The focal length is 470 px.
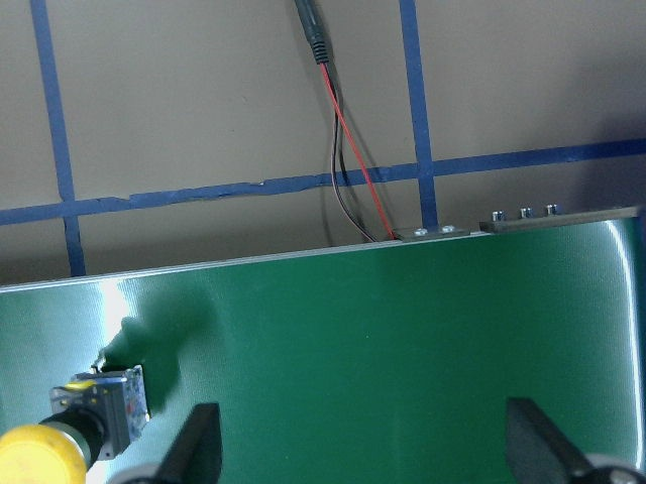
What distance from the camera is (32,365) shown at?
25.0 centimetres

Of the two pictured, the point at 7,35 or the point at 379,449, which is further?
the point at 7,35

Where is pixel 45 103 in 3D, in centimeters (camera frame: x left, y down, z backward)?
(18.2, -9.1, -30.5)

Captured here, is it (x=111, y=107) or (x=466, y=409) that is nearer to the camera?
(x=466, y=409)

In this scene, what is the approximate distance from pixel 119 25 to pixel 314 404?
0.263m

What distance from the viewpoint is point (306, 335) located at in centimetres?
24.5

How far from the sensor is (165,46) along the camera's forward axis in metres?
0.300

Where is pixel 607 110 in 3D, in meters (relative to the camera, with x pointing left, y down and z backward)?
(-0.181, -0.085, -0.300)

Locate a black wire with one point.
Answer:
[337, 151]

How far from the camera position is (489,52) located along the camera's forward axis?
0.978 ft

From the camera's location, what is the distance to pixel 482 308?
24.0 centimetres

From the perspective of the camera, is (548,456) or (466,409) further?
(466,409)

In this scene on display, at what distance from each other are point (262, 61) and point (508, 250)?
0.621 feet

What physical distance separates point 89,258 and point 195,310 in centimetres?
11.4

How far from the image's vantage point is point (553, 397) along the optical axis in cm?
24.4

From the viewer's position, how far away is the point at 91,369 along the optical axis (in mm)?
248

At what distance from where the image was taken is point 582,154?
303mm

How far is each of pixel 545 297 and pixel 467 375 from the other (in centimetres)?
5.6
